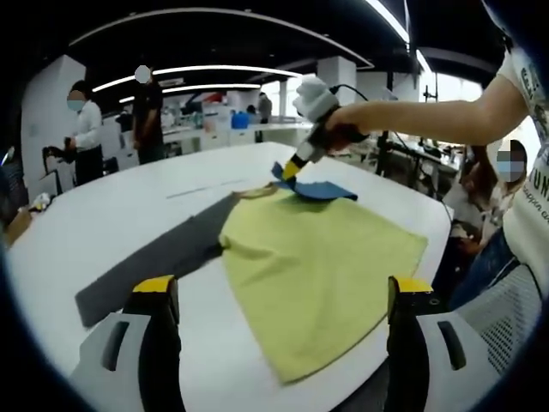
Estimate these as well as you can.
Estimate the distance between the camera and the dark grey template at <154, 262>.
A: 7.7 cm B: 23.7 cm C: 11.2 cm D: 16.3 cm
B
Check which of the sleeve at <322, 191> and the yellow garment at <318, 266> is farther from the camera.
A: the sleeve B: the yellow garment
A
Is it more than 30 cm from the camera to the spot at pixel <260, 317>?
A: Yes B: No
B
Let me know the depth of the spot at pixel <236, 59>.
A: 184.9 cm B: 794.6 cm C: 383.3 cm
C
